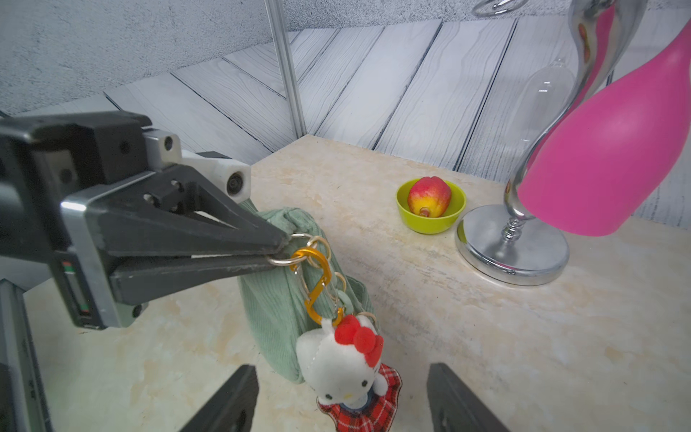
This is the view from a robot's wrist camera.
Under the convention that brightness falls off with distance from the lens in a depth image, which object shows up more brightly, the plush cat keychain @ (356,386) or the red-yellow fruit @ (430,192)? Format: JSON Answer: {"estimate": "the plush cat keychain"}
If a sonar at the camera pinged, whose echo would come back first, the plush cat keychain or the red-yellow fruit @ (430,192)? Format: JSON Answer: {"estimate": "the plush cat keychain"}
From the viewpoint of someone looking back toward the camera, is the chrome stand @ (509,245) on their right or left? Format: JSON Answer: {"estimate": "left"}
